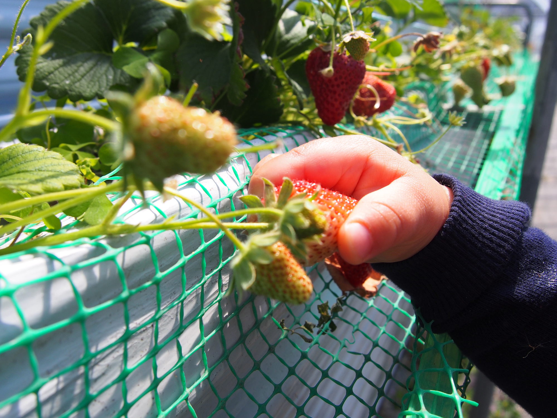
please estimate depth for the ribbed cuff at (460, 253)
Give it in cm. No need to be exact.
20 centimetres
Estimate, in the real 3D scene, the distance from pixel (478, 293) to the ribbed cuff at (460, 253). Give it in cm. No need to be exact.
2 centimetres
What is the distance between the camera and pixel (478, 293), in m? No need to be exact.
0.20 metres
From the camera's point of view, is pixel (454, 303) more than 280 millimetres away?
No
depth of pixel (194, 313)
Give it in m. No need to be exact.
0.16 metres
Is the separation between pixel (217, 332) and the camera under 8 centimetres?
No
